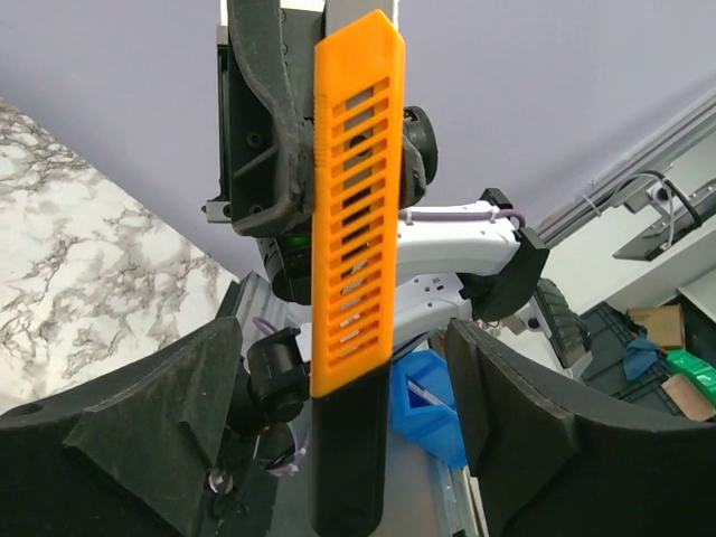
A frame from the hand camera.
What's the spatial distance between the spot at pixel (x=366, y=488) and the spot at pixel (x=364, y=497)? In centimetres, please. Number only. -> 0.3
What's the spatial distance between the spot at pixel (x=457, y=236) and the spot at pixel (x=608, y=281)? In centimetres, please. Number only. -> 282.1
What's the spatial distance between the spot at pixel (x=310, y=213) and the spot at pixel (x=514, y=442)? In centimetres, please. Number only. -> 7.4
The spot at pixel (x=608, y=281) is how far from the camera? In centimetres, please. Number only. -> 277.8
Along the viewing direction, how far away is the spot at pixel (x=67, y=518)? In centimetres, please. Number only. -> 6.6
